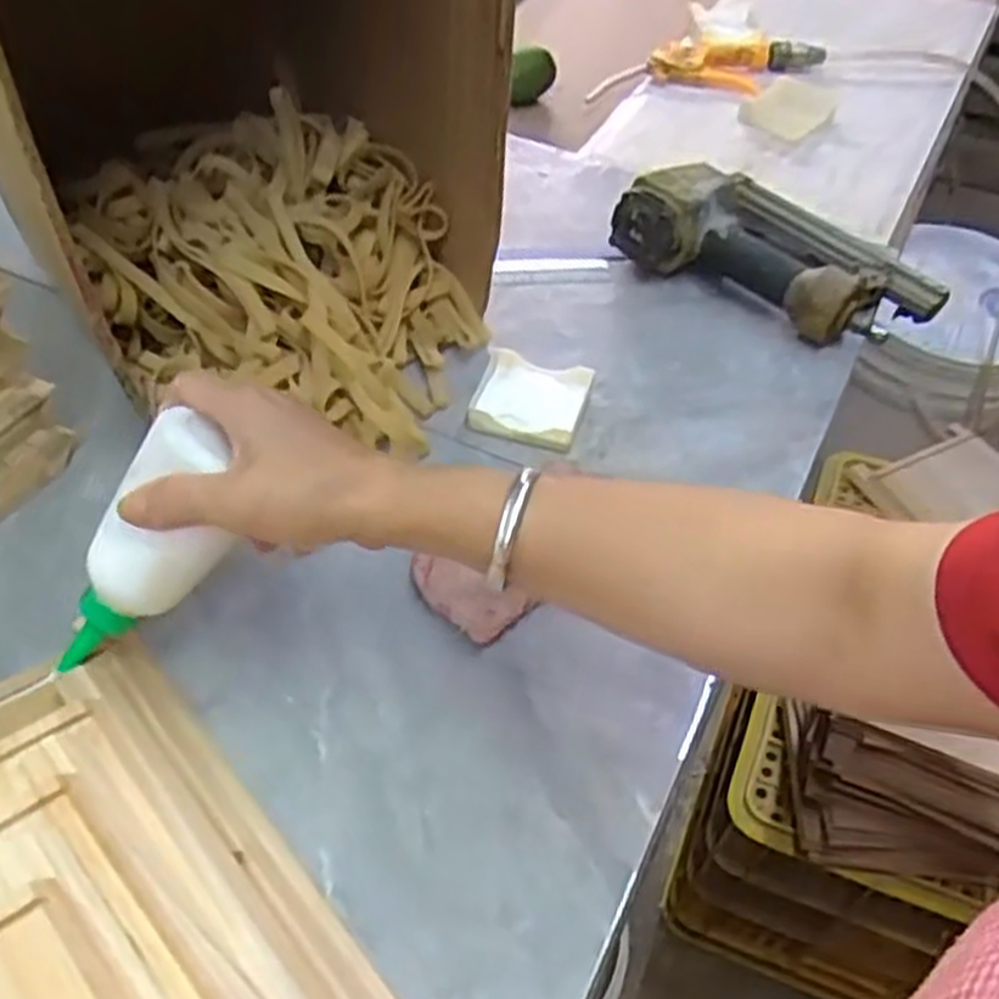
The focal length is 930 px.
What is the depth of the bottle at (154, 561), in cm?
45.6
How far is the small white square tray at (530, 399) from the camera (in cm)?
66.4
